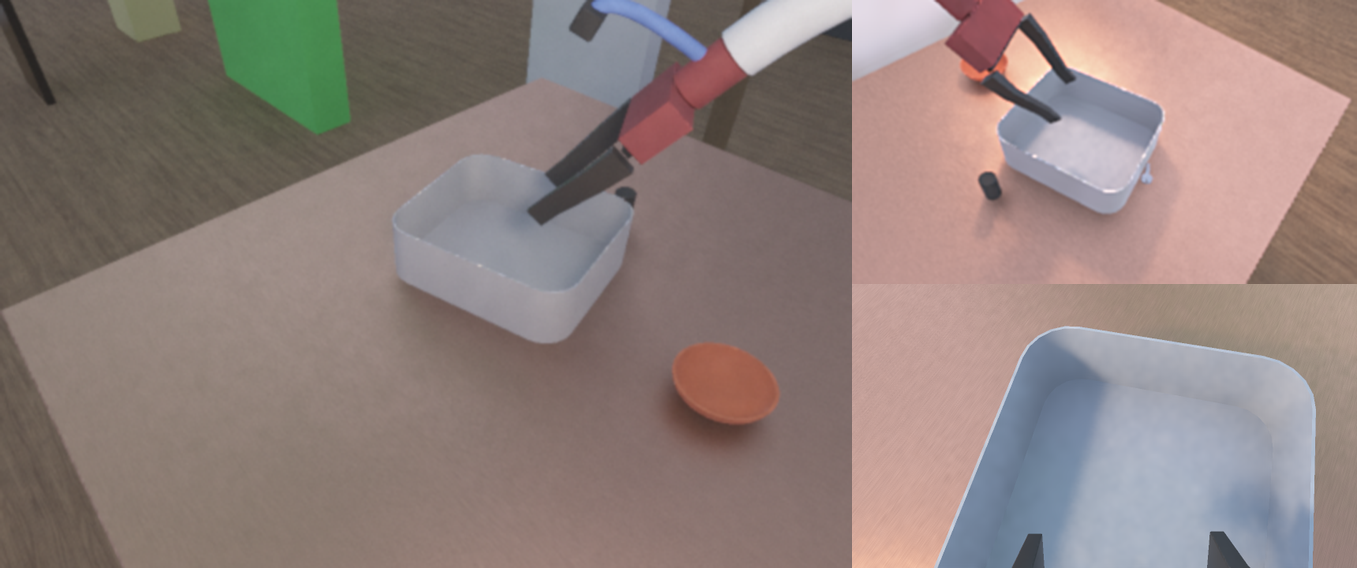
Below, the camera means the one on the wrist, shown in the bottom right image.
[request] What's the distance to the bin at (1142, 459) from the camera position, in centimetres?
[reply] 30.8 centimetres
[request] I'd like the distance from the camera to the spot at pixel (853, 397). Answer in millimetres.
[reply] 357 millimetres
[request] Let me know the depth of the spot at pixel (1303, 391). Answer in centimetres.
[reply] 24.9 centimetres
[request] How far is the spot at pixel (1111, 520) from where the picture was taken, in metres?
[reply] 0.288 metres
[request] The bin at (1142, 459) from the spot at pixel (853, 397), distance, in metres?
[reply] 0.288 metres
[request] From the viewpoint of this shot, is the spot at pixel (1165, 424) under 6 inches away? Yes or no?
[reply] no
